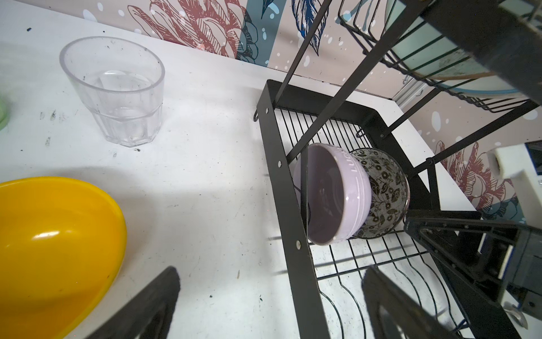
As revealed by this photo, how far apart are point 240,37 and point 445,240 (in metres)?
0.504

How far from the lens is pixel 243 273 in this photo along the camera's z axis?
21.9cm

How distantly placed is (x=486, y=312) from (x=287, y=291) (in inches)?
11.28

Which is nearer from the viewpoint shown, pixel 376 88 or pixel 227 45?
pixel 227 45

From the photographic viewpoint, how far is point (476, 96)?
0.187m

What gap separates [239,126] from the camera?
33.8 cm

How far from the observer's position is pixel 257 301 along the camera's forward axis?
21.0 cm

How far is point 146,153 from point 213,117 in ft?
0.389

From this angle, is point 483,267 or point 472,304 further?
point 472,304

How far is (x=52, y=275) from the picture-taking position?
16.3 cm

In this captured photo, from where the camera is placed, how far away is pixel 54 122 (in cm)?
22.6

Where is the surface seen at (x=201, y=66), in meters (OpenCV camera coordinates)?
(-0.139, -0.188, 0.385)

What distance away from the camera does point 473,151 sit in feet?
1.871

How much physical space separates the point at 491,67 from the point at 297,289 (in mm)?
211

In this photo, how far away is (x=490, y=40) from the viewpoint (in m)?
0.091

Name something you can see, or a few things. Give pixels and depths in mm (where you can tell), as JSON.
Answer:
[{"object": "clear glass", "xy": [117, 91]}, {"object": "yellow bowl", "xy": [53, 243], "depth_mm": 171}]

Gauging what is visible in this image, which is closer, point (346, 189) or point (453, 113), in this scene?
point (346, 189)

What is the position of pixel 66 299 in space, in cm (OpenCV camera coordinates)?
(-17.0, 10.5, 15.9)
